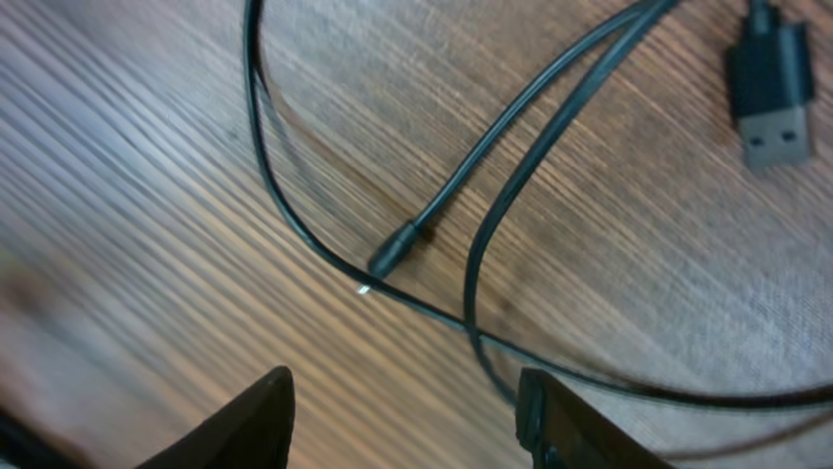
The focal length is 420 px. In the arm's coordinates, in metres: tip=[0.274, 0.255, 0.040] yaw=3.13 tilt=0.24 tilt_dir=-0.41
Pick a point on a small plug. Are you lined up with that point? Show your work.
Small plug: pixel (768, 59)
Spot straight below the gripper: (446, 290)
Gap right in the picture ≈ 0.072 m
Gap up in the picture ≈ 0.071 m
Picture right, in the arm's axes = (cos(yaw), sin(yaw)) = (cos(3.13), sin(3.13)) = (-1.000, 0.012)
Picture up, in the arm's axes = (-sin(yaw), cos(yaw)) = (-0.012, -1.000)
Move = gap right · picture right + gap up · picture up = 0.072 · (-1.000, 0.012) + 0.071 · (-0.012, -1.000) = (-0.073, -0.070) m
Target = tip + move = (0.274, 0.255) + (-0.073, -0.070) = (0.201, 0.185) m
Distance to move = √((-0.073)² + (-0.070)²) = 0.101 m
Lined up (within 0.02 m)? 0.101 ≥ 0.02, so no
